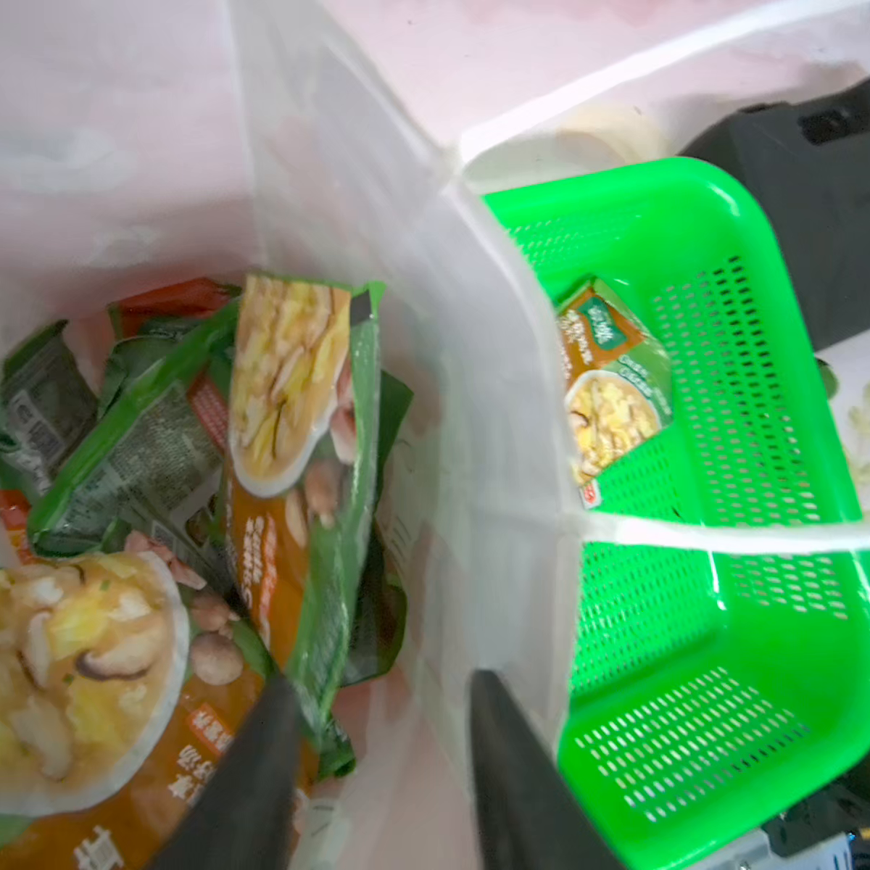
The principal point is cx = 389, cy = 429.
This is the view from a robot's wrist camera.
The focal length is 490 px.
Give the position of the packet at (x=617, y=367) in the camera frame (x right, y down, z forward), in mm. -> (189, -43, 393)
